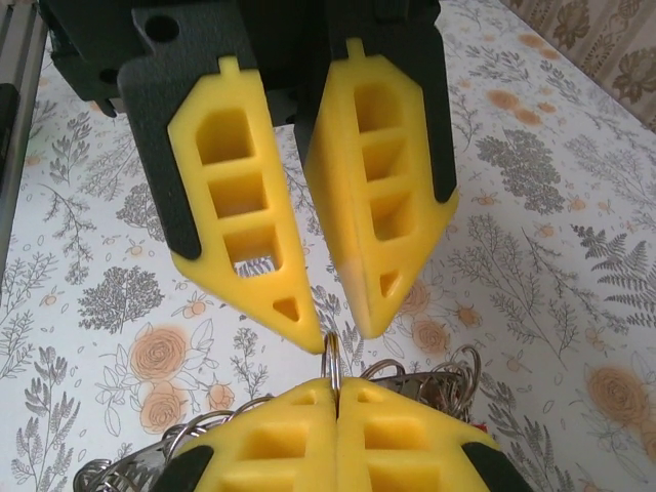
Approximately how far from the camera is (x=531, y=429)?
0.903 feet

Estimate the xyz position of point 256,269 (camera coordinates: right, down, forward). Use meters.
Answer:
(-0.062, 0.020, 0.337)

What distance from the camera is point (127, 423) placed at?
0.26 metres

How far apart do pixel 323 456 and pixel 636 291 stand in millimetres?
395

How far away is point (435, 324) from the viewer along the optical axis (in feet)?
1.04

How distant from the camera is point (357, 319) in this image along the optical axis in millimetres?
105

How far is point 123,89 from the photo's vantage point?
0.243 ft

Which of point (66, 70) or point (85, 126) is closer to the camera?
point (66, 70)

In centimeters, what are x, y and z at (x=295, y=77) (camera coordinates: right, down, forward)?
(-1.0, -4.9, 11.7)

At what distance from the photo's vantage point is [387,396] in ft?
0.26

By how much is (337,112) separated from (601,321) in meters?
0.34

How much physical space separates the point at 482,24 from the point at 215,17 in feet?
2.24

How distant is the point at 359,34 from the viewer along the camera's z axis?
0.08m

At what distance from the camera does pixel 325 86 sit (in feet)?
0.30

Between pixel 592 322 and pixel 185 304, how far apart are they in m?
0.33

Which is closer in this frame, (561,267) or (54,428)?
(54,428)

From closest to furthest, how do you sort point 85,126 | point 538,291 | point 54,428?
point 54,428, point 538,291, point 85,126
